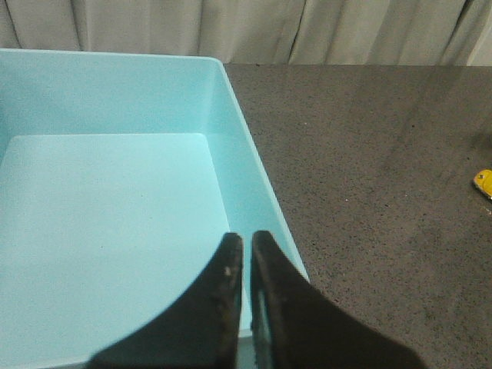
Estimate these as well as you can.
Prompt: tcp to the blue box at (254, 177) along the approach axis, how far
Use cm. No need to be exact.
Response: about 19 cm

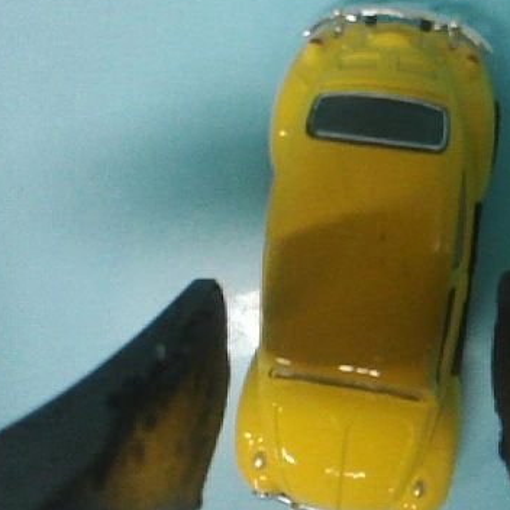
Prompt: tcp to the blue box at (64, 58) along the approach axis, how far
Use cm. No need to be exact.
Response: about 7 cm

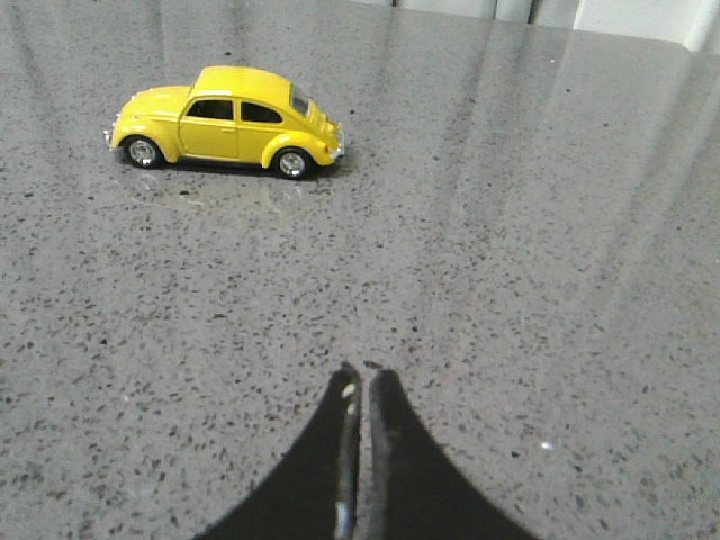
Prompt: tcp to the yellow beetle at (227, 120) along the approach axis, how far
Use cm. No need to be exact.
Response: about 16 cm

